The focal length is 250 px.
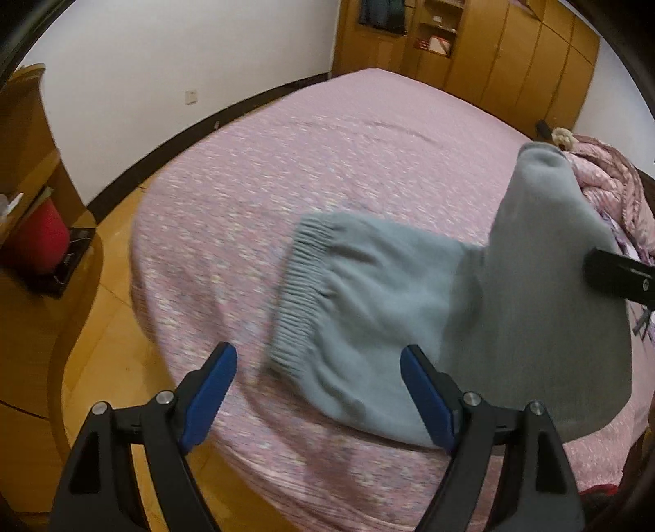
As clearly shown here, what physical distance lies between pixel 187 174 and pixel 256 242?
5.66 inches

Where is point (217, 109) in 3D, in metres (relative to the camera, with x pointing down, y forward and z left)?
(-1.023, 1.178, 0.605)

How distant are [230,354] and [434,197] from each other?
0.265m

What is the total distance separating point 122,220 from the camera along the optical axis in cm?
79.7

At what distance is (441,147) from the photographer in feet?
1.116

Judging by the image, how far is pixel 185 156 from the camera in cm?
26.8

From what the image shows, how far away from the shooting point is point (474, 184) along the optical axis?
29.0 centimetres

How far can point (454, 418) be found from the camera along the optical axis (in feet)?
0.200

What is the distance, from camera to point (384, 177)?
10.53 inches

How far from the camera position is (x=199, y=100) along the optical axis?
1.005 m

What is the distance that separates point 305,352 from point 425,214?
18.4cm

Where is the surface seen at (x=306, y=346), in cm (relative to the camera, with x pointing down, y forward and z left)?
(4.5, 16.3, 0.8)

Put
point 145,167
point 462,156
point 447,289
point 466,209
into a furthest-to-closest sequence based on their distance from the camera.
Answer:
1. point 145,167
2. point 462,156
3. point 466,209
4. point 447,289

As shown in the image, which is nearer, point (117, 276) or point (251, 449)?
point (251, 449)

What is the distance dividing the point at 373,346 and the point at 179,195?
23.9 centimetres

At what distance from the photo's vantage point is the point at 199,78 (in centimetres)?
90.3

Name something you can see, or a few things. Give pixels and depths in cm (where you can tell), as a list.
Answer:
- pink quilt (614, 192)
- pink bed (286, 172): 25.5 cm

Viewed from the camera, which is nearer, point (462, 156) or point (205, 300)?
point (205, 300)
